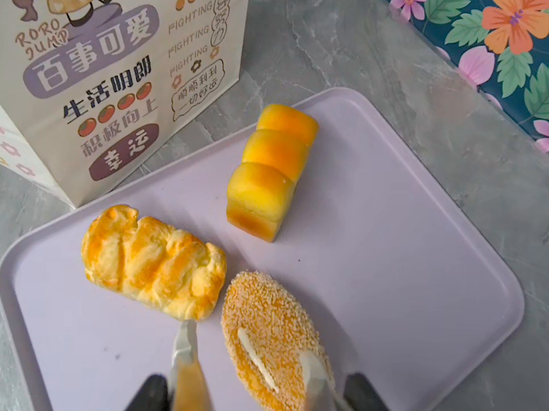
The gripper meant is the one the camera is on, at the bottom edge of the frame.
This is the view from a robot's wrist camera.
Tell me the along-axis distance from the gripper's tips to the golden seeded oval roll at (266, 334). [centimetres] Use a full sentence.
Along the tool axis, the golden seeded oval roll at (266, 334) sits beyond the tool tip by 12.6cm.
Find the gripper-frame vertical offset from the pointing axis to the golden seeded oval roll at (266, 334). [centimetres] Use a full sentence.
For the arm to point straight at the golden seeded oval roll at (266, 334), its up/down shift in the end effector's frame is 11.8cm down.
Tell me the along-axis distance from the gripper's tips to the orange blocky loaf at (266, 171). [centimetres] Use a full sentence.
Along the tool axis, the orange blocky loaf at (266, 171) sits beyond the tool tip by 20.5cm.
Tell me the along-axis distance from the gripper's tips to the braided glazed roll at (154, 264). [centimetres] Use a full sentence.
Along the tool axis, the braided glazed roll at (154, 264) sits beyond the tool tip by 16.4cm.
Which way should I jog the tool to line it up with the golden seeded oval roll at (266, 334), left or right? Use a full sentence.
The golden seeded oval roll at (266, 334) lies to the gripper's right.
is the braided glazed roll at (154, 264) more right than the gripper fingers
no
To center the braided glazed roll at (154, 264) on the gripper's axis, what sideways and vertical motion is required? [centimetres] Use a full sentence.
The alignment correction needed for the braided glazed roll at (154, 264) in the gripper frame is 6.9cm left and 9.2cm down.
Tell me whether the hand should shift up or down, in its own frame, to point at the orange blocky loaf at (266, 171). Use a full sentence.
To aim directly at the orange blocky loaf at (266, 171), the end effector must shift, in its own frame, down.
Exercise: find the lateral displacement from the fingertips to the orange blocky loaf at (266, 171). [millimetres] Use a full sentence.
With respect to the gripper tips, the lateral displacement of the orange blocky loaf at (266, 171) is 15mm right.
